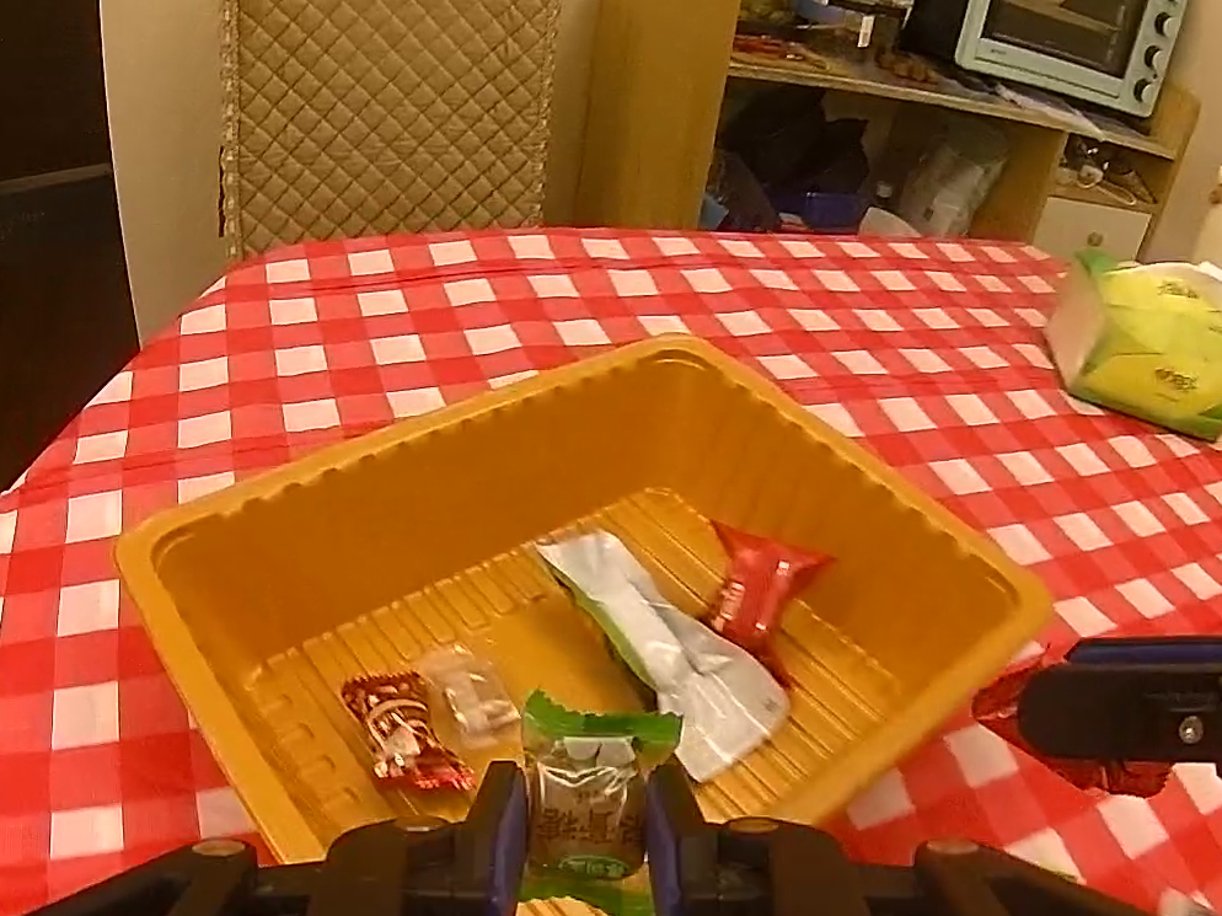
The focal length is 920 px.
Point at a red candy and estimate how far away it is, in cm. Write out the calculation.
Position in the image: (764, 589)
Opposite edges: (740, 645), (772, 540)
Size in the image = √((772 - 740)² + (645 - 540)²) = 110 px
True size ≈ 4.4 cm
Depth = focal length · true size / size in the image = 920 · 4.4 / 110 = 36.8 cm
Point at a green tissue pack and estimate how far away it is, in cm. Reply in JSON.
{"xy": [1151, 349], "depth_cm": 52.9}
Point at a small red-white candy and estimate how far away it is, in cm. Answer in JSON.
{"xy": [397, 733], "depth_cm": 30.1}
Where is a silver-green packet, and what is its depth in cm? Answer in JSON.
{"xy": [678, 632], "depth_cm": 33.9}
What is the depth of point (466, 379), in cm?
48.9
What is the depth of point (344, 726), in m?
0.32
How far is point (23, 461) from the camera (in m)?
1.47
